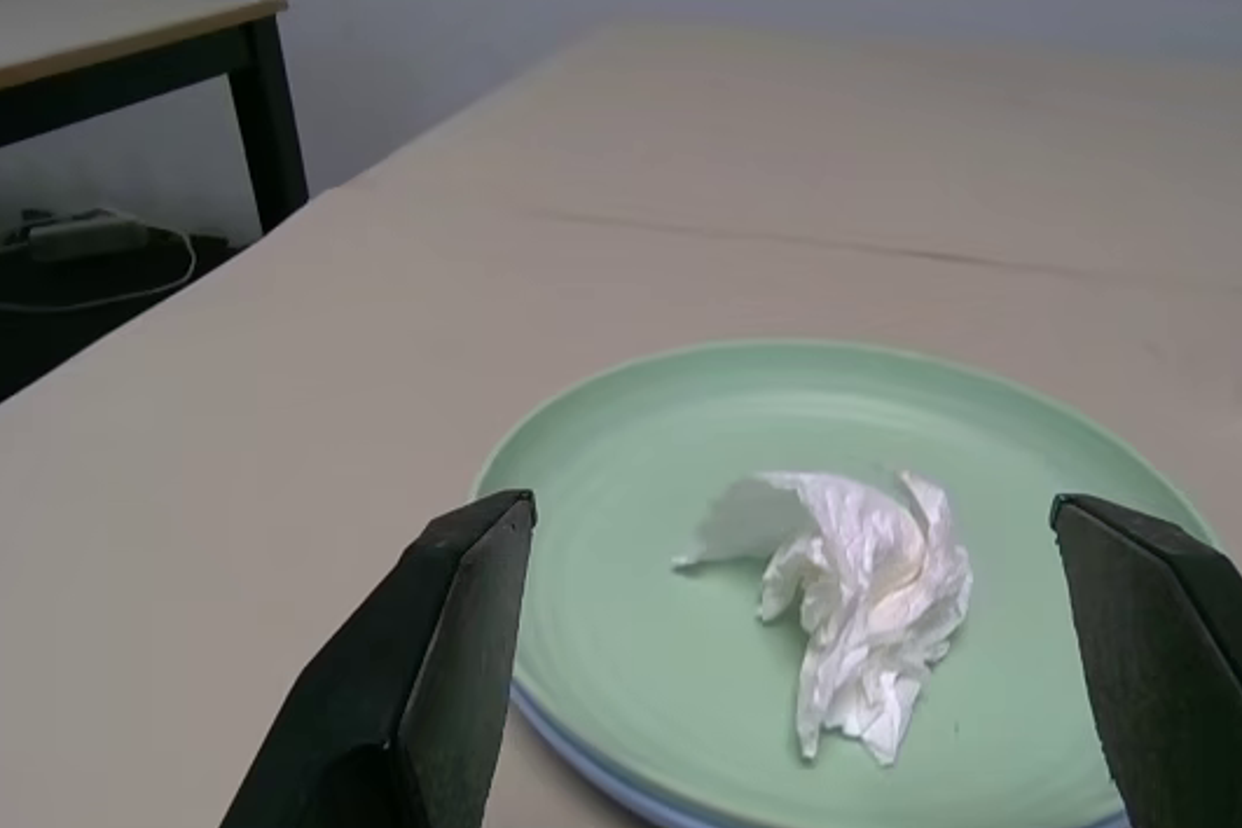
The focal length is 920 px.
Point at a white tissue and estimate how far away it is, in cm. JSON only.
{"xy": [875, 567], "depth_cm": 19.1}
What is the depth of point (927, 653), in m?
0.206
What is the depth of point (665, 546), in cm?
24.6
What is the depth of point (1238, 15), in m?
1.274
